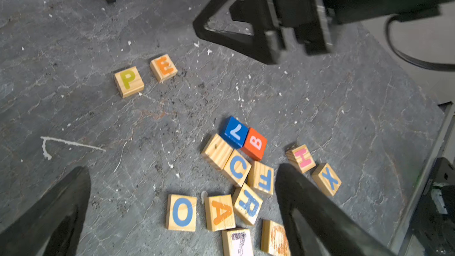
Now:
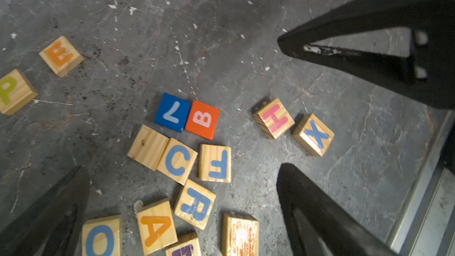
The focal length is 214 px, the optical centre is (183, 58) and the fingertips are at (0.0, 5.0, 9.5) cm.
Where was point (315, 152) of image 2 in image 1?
[328, 191]
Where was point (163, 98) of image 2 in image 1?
[230, 119]
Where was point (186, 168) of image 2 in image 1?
[243, 174]
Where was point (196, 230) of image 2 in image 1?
[244, 226]
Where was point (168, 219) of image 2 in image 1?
[230, 208]
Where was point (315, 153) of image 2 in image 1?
[328, 192]
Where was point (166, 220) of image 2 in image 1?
[228, 208]
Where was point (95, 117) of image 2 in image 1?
[179, 118]
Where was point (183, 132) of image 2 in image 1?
[242, 148]
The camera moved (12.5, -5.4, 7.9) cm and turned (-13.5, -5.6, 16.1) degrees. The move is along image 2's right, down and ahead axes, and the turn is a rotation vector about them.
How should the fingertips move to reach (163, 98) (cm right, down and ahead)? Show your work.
In image 1: (230, 119)
Lens distortion: small
Corrected for the turn = (230, 119) rotated by (13.5, 5.6, -16.1) degrees = (259, 50)
Disparity in x = 259 − 163 = 96 px
Pixels from centre = 259 − 183 = 76 px
Depth = (focal length × move right − pixels from centre × move ahead) ÷ disparity = (214 × 12.5 − 76 × 7.9) ÷ 96 = (2675 − 600.4) ÷ 96 = 2074.6 ÷ 96 = 21.6 cm
Right of the camera ≈ -2.0 cm
Down from the camera ≈ 3.7 cm
From the fingertips = (right, down, depth) − fingertips = (-2.0, 3.7, 21.6) − (0.0, 5.0, 9.5) = (-2.0, -1.3, 12.1) cm
Would closing now pinch that exact spot? no
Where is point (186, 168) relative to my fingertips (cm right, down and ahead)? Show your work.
In image 1: (243, 174)
Lens distortion: small
Corrected for the turn = (243, 174) rotated by (13.5, 5.6, -16.1) degrees = (282, 96)
Disparity in x = 282 − 186 = 96 px
Pixels from centre = 282 − 183 = 99 px
Depth = (focal length × move right − pixels from centre × move ahead) ÷ disparity = (214 × 12.5 − 99 × 7.9) ÷ 96 = (2675 − 782.1) ÷ 96 = 1892.9 ÷ 96 = 19.7 cm
Right of the camera ≈ 0.3 cm
Down from the camera ≈ 9.5 cm
From the fingertips = (right, down, depth) − fingertips = (0.3, 9.5, 19.7) − (0.0, 5.0, 9.5) = (0.3, 4.5, 10.2) cm
Would closing now pinch that exact spot? no
